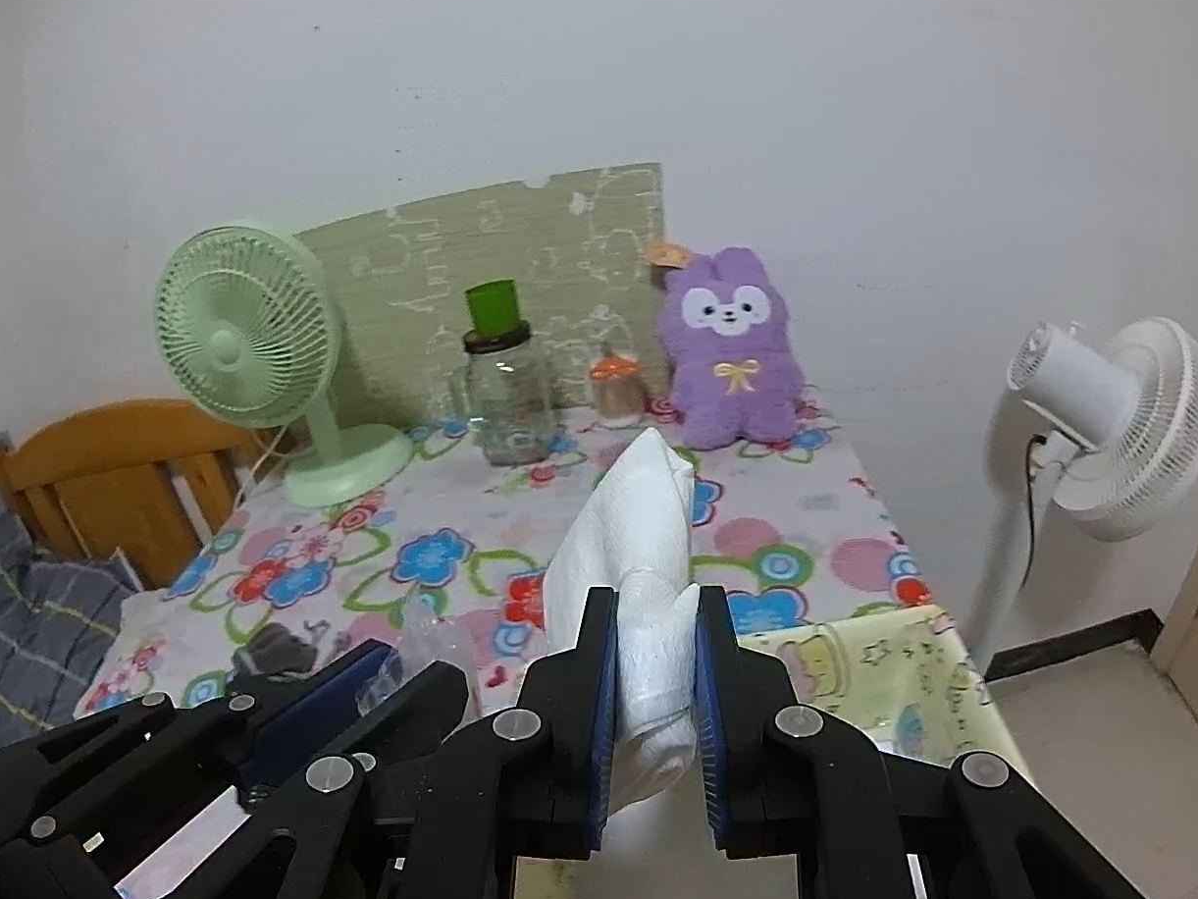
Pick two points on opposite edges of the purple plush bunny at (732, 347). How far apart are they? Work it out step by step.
Physical size ≈ 12.2 cm
Edges: (671, 359), (787, 338)
Size in the image = √((787 − 671)² + (359 − 338)²) = 118 px
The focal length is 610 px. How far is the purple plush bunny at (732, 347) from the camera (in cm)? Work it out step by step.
Distance from the camera = focal length × physical size / size in the image = 610 × 12.2 / 118 = 63.1 cm
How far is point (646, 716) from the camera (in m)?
0.108
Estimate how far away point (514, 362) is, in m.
0.583
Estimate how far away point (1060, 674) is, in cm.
105.3
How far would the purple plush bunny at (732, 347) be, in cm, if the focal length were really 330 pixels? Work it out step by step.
Distance from the camera = focal length × physical size / size in the image = 330 × 12.2 / 118 = 34.1 cm
